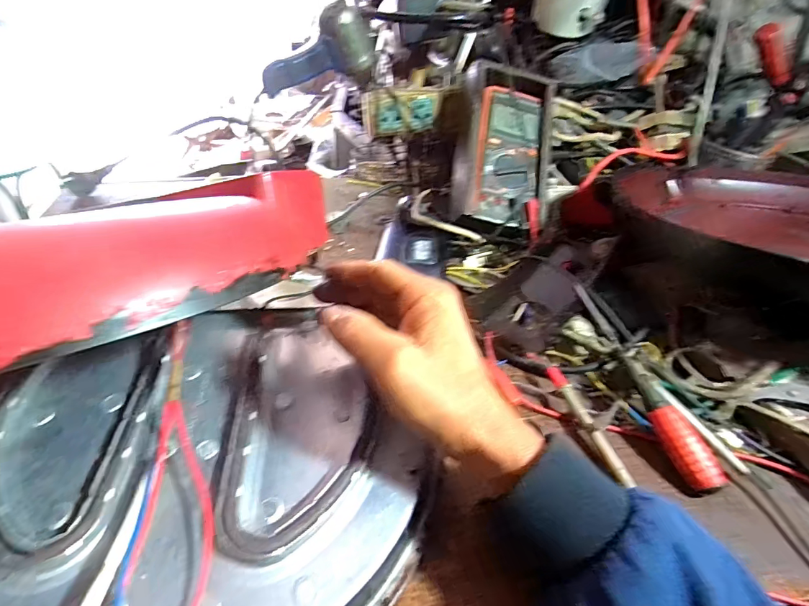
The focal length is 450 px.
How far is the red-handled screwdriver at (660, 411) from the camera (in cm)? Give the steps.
Edges: (576, 284), (715, 491)
True size across the line of sight ~ 19.3 cm
Size in the image = sqrt((715 - 576)**2 + (491 - 284)**2) = 249 px
Distance from the camera = focal length * true size / size in the image = 450 * 19.3 / 249 = 34.9 cm
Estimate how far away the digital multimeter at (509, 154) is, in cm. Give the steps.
Edges: (506, 65), (493, 224)
True size across the line of sight ~ 19.5 cm
Size in the image = sqrt((506 - 493)**2 + (224 - 65)**2) = 160 px
Distance from the camera = focal length * true size / size in the image = 450 * 19.5 / 160 = 54.8 cm
